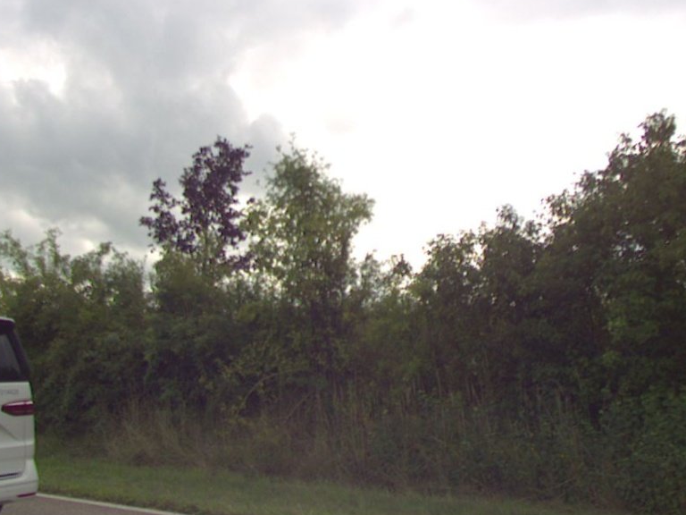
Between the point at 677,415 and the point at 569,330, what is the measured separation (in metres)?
1.58

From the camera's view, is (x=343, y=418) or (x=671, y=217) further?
(x=343, y=418)

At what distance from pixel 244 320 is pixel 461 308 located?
3449 millimetres

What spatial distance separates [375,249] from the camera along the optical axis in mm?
13563

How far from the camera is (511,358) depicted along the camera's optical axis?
1220 centimetres

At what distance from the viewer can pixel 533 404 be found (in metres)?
10.3

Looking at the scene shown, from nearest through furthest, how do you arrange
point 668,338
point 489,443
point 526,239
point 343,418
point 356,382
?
point 489,443 < point 668,338 < point 526,239 < point 343,418 < point 356,382

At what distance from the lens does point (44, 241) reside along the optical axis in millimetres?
16603

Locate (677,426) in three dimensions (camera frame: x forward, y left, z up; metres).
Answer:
(8.62, -3.24, -1.59)

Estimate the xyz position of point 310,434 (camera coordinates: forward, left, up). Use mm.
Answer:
(11873, 447, -2321)

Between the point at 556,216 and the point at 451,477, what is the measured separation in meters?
3.54

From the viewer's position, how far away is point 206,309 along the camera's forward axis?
46.6 ft

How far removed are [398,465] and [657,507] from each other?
3.00 meters

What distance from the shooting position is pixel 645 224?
32.1 feet

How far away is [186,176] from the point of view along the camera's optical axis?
23.1m

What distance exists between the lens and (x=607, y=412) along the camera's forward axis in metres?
10.4

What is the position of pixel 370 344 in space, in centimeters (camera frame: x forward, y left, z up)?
(1225, -37, -118)

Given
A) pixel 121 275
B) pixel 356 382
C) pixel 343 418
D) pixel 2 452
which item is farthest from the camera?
pixel 121 275

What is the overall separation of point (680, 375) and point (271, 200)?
20.0 ft

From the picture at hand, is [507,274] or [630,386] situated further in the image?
[507,274]

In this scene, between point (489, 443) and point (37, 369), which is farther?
point (489, 443)

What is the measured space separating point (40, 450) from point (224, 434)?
6.29 metres

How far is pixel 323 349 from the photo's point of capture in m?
12.9
